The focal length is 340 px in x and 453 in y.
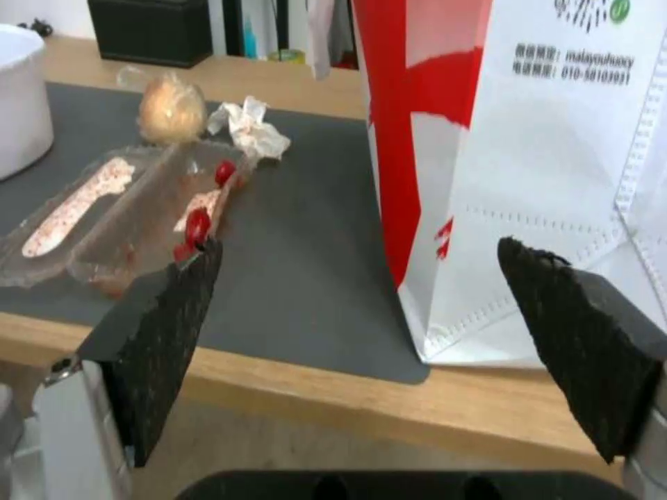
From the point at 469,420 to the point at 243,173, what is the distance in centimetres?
30.4

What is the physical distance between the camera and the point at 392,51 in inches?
8.36

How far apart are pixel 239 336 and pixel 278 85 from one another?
514mm

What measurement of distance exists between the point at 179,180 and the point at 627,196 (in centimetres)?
40.2

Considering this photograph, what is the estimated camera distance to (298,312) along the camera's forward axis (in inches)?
11.60

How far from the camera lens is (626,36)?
6.47 inches

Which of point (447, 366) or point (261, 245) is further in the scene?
point (261, 245)

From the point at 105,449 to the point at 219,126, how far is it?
0.48 m

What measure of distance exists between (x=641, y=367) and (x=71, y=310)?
1.157 ft

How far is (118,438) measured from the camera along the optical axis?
0.08 meters

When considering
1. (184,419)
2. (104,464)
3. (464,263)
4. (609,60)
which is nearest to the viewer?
(104,464)

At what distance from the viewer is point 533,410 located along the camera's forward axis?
0.798 feet

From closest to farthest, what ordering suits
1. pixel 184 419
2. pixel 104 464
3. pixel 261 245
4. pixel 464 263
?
pixel 104 464, pixel 464 263, pixel 261 245, pixel 184 419

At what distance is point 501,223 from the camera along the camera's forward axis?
0.21 m

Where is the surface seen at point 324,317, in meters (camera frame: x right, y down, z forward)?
(-0.009, 0.044, 0.293)

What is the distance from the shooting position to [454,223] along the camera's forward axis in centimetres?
21.2

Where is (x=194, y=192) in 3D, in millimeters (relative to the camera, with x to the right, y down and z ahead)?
(-156, -47, 379)

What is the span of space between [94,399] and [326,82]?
70.2 centimetres

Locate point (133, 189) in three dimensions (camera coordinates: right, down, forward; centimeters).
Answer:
(-20.3, -4.5, 34.1)

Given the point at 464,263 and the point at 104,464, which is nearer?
the point at 104,464

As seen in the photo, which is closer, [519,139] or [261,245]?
[519,139]

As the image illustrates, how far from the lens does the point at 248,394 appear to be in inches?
9.75

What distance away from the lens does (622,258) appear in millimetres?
205
